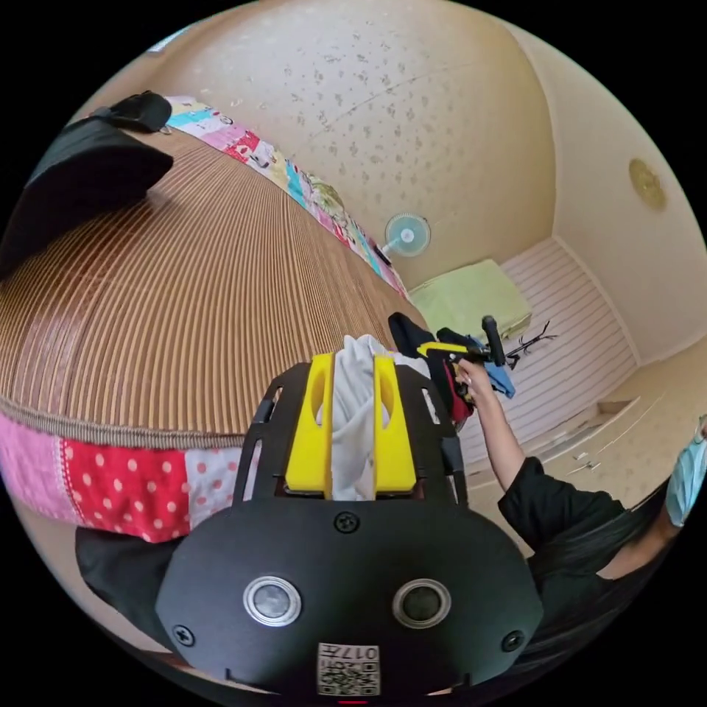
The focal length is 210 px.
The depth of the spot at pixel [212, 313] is 0.214 meters.
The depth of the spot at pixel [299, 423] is 0.080 meters.
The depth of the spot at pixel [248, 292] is 0.282 meters.
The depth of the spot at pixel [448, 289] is 2.208 meters.
